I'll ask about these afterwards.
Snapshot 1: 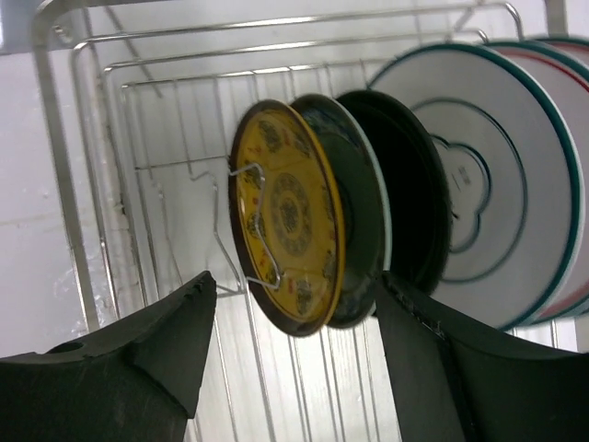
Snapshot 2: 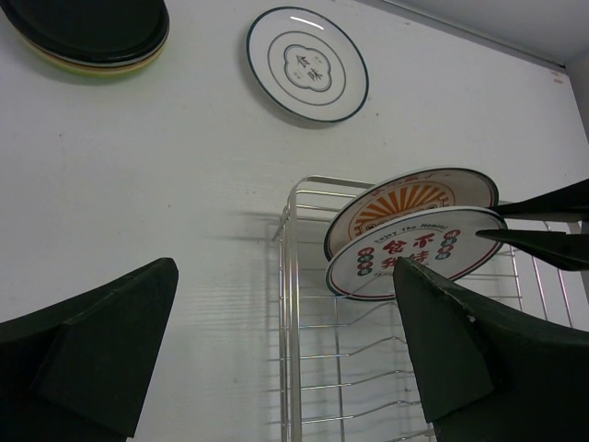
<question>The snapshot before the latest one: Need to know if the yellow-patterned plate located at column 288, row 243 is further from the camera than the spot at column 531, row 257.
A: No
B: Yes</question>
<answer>B</answer>
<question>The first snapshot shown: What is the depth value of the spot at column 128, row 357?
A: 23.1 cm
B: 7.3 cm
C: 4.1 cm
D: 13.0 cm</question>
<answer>B</answer>
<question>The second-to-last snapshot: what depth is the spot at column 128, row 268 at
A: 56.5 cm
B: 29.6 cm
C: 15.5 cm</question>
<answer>B</answer>
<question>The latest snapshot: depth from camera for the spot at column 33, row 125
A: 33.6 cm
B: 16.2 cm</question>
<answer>A</answer>
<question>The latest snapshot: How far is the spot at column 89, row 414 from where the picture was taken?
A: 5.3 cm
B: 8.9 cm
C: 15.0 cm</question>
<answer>B</answer>
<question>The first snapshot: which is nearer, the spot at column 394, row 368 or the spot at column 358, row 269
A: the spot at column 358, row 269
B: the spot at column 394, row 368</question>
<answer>B</answer>
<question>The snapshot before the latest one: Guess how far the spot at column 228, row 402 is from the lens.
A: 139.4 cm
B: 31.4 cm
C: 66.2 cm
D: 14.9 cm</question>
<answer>B</answer>
